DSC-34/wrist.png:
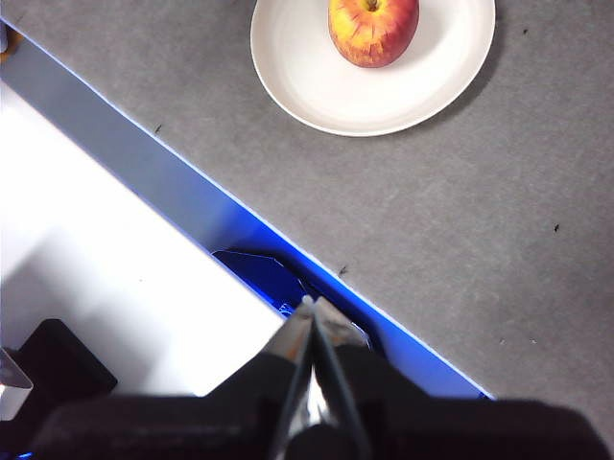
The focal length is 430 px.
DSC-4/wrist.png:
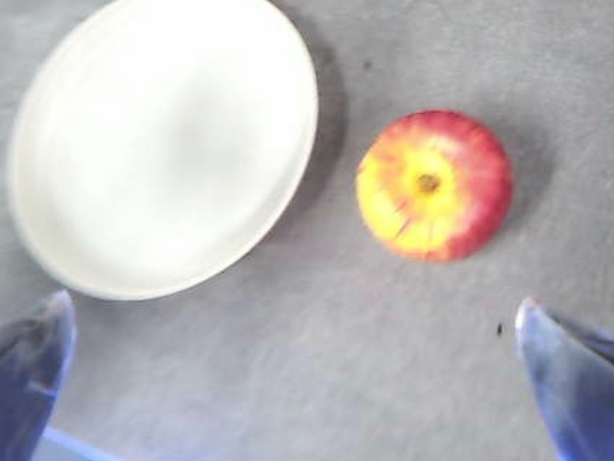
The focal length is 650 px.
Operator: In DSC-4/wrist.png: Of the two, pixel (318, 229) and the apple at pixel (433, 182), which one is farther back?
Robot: Pixel (318, 229) lies farther out.
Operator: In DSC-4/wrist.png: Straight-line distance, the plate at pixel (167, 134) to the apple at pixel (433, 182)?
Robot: About 7.6 inches, straight-line.
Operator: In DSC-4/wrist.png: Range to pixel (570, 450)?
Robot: Somewhere near 4.3 inches.
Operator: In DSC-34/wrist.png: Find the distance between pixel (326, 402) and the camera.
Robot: 4.1 inches from the camera.
